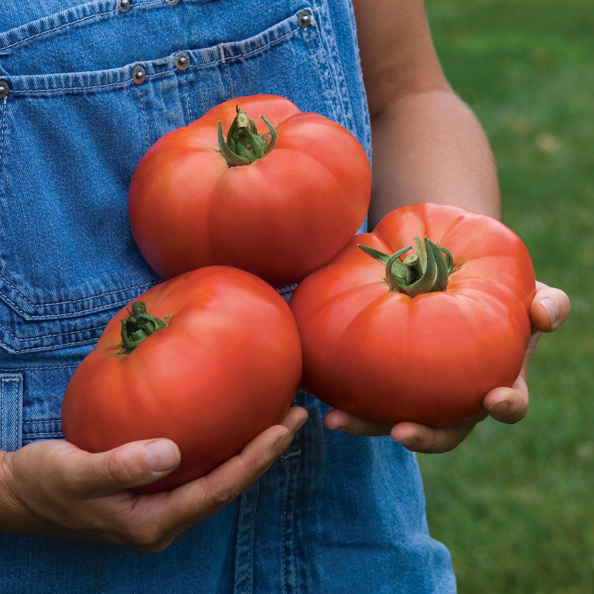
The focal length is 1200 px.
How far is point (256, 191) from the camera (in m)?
0.584
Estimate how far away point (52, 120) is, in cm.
61.1
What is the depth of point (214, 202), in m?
0.588
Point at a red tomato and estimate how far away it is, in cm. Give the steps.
Location: (419, 328)
Endpoints: (303, 380), (530, 259)
Apparent span = sqrt((530 - 303)^2 + (380 - 259)^2) = 257 px
Actual span: about 12.5 cm
Distance = focal length * actual span / apparent span = 1200 * 12.5 / 257 = 58.4 cm
